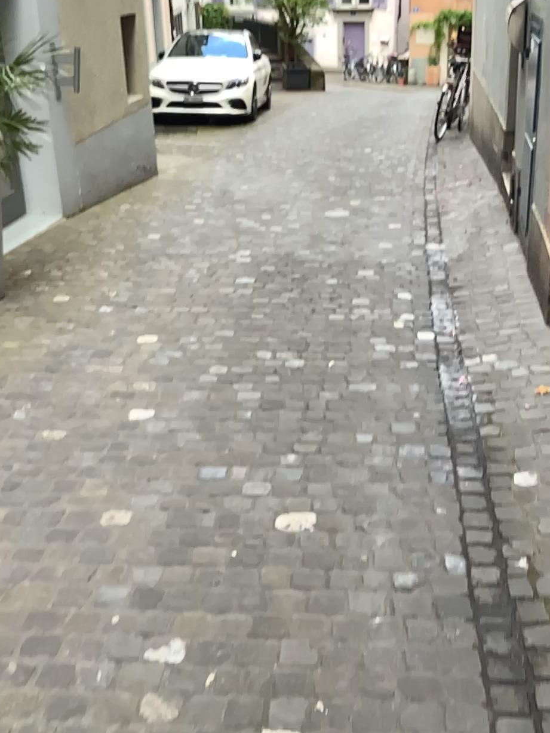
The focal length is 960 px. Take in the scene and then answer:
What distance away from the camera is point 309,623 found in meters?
2.46

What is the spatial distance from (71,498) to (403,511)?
41.4 inches

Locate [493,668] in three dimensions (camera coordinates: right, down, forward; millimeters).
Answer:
(516, 713, 2280)

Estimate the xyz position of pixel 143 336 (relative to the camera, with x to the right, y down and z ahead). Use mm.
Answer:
(-617, -140, 4520)

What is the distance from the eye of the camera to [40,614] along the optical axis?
98.3 inches

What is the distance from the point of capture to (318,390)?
154 inches

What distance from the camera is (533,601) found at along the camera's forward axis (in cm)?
252

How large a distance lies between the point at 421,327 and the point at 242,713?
2.70 metres

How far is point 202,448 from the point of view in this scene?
3.43 metres

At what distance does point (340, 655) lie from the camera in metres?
2.34

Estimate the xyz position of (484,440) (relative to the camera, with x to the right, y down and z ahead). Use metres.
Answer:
(0.75, 0.26, 3.42)

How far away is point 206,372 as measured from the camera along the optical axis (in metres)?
4.10

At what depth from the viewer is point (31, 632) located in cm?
243

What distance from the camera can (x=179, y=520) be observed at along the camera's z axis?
2.96 metres
